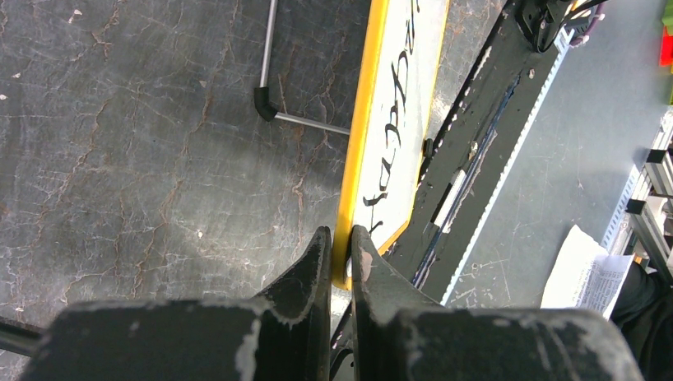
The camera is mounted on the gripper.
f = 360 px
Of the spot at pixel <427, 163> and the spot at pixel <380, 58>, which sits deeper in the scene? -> the spot at pixel <427, 163>
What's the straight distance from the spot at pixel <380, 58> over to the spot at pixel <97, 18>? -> 18.3 cm
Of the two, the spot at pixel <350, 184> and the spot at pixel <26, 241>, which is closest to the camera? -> the spot at pixel <350, 184>
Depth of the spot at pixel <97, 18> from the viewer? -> 20.9 cm
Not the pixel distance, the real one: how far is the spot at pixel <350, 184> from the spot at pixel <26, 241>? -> 20.3 cm
